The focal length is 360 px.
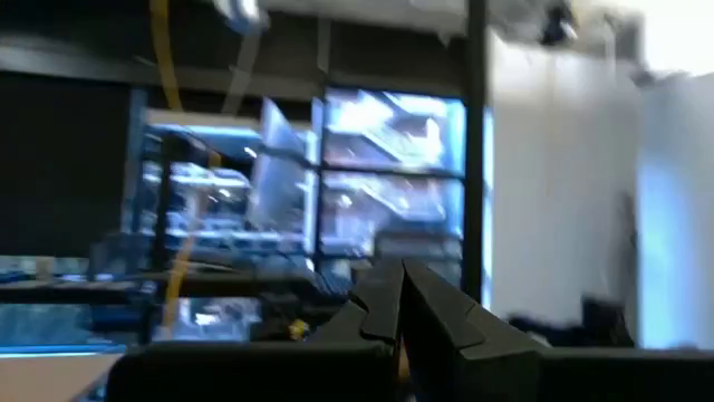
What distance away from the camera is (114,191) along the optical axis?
2752 millimetres

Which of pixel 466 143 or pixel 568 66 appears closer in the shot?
pixel 466 143

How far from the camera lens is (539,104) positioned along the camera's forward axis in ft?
9.381

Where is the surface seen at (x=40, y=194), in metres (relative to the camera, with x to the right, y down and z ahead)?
(-2.373, -0.070, 2.649)

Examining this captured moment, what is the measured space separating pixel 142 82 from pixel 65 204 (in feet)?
3.584

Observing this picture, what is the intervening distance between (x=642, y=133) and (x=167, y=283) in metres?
3.471

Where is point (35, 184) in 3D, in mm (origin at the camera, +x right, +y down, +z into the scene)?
(-2413, -145, 2648)

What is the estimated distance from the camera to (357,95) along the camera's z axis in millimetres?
3075

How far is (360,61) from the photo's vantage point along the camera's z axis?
3.091 meters

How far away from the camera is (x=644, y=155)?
9.367 ft

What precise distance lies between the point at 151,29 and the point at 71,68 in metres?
0.654

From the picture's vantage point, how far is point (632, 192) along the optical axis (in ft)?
9.554

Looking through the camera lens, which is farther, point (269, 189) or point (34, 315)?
point (34, 315)

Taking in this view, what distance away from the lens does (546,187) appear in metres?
2.842

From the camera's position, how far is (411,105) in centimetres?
313.4

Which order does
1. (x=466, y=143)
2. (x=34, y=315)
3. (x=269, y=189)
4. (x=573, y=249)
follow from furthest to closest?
(x=573, y=249) > (x=34, y=315) > (x=269, y=189) > (x=466, y=143)

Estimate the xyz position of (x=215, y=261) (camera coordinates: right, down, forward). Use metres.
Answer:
(-0.403, 0.160, 1.005)

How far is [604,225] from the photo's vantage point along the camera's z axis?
288.1 cm

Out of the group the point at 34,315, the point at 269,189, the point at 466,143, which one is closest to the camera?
the point at 466,143

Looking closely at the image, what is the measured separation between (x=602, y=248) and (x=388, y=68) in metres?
2.301

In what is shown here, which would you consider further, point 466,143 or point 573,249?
point 573,249

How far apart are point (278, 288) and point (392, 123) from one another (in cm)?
239.3

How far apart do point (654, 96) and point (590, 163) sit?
70.3 centimetres
